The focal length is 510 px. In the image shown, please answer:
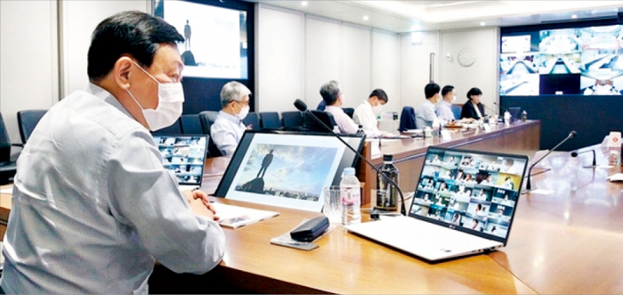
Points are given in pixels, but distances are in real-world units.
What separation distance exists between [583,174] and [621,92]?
22.7ft

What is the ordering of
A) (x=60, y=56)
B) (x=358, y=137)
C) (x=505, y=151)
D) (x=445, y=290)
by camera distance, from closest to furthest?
(x=445, y=290)
(x=358, y=137)
(x=60, y=56)
(x=505, y=151)

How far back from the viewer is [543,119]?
9094mm

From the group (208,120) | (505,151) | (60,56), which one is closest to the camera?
(208,120)

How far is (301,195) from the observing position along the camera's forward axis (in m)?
1.71

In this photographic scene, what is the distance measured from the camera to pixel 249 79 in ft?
23.2

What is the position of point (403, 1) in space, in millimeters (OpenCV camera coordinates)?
(1462, -2316, 8047)

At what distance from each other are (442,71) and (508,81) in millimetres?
1232

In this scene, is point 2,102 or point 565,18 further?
point 565,18

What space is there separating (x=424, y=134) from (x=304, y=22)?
380cm

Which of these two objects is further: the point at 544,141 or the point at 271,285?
the point at 544,141

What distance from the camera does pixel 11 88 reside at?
4488 mm

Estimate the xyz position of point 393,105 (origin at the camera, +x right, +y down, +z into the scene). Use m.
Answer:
(1.65, -0.84, 10.16)

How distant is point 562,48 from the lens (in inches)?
346

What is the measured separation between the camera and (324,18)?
809cm

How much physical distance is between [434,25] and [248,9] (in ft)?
12.8

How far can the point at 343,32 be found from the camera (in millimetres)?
8539

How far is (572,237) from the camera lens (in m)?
1.41

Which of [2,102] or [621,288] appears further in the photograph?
[2,102]

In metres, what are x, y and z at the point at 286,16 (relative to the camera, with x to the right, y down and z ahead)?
(-0.37, -1.91, 7.42)

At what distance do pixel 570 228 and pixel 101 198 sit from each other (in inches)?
51.5

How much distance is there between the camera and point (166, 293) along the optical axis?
1412mm

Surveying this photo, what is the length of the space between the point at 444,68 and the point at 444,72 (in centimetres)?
9
